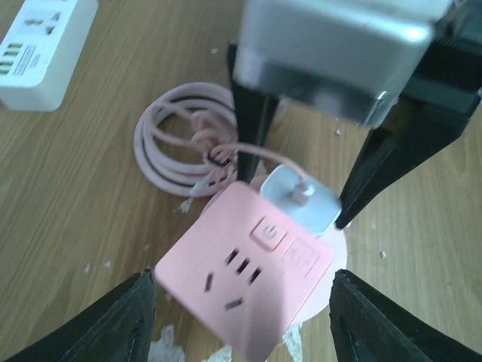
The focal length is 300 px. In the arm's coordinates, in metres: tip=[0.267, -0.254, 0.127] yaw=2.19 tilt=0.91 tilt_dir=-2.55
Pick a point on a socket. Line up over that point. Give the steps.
Socket: pixel (245, 268)
Where the gripper would land: (240, 299)
Error right in the image ≈ 0.002 m
Error up in the image ≈ 0.013 m
Image right, in the arm's axes = (cos(yaw), sin(yaw)) = (cos(2.19), sin(2.19)) = (-0.580, 0.814)
Image up, in the arm's axes = (-sin(yaw), cos(yaw)) = (-0.814, -0.580)
Move = error right · image right + error up · image up = 0.002 · (-0.580, 0.814) + 0.013 · (-0.814, -0.580) = (-0.012, -0.006) m
New position = tip + move = (0.267, -0.254) + (-0.012, -0.006) = (0.255, -0.260) m
Length of the move = √((-0.012)² + (-0.006)²) = 0.013 m
Lined up before the move (within 0.02 m)? 0.013 < 0.02, so yes
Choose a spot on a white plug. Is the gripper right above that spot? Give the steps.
White plug: pixel (42, 44)
Where the gripper would land: (240, 299)
Error right in the image ≈ -0.173 m
Error up in the image ≈ 0.218 m
Image right, in the arm's axes = (cos(yaw), sin(yaw)) = (cos(2.19), sin(2.19)) = (-0.580, 0.814)
Image up, in the arm's axes = (-sin(yaw), cos(yaw)) = (-0.814, -0.580)
Move = error right · image right + error up · image up = -0.173 · (-0.580, 0.814) + 0.218 · (-0.814, -0.580) = (-0.077, -0.267) m
New position = tip + move = (0.267, -0.254) + (-0.077, -0.267) = (0.190, -0.521) m
Length of the move = √((-0.077)² + (-0.267)²) = 0.278 m
Lined up (within 0.02 m)? 0.278 ≥ 0.02, so no
